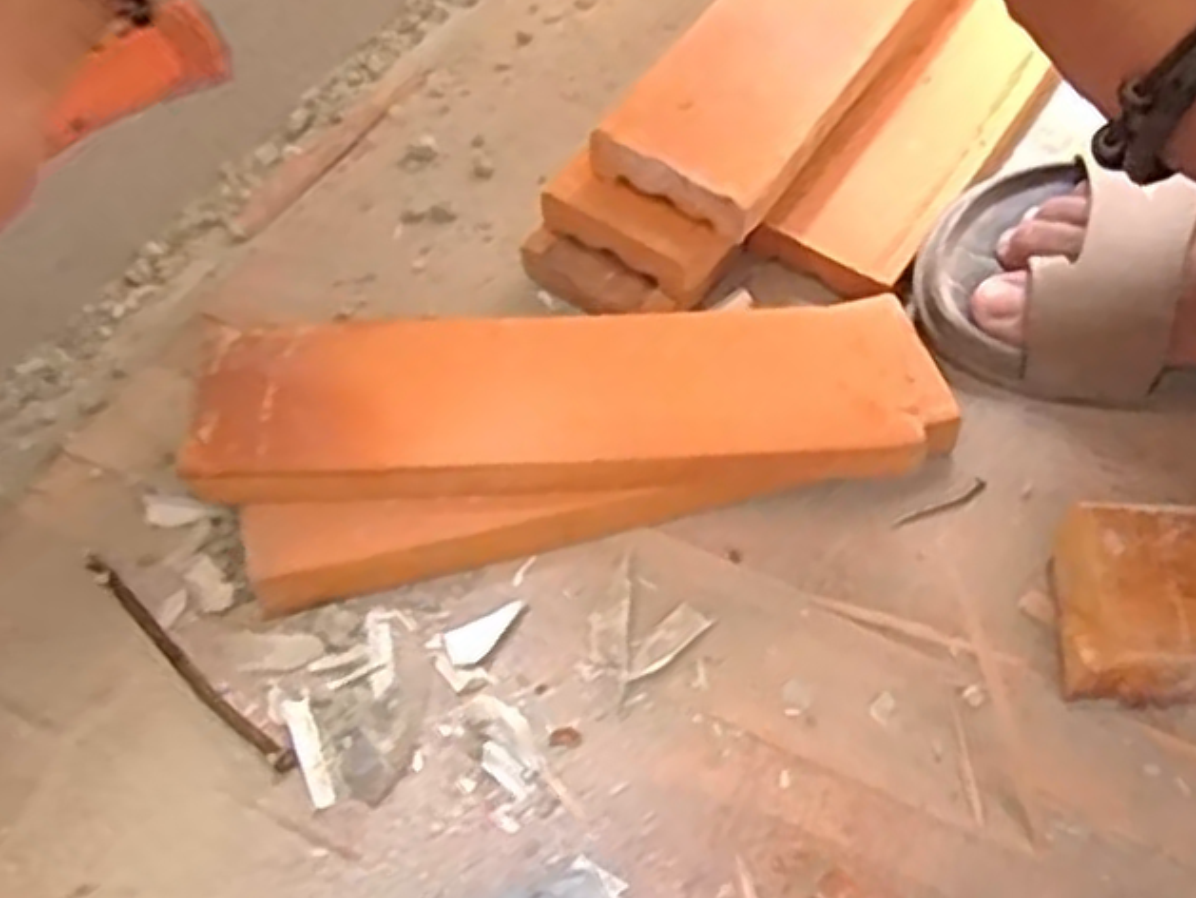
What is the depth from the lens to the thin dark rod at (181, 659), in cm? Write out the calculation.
Opposite edges: (84, 561), (290, 770)
Actual size across the view: about 8.7 cm
Apparent size = sqrt((290 - 84)^2 + (770 - 561)^2) = 293 px
Focal length: about 1190 px
Distance = focal length * actual size / apparent size = 1190 * 8.7 / 293 = 35.3 cm
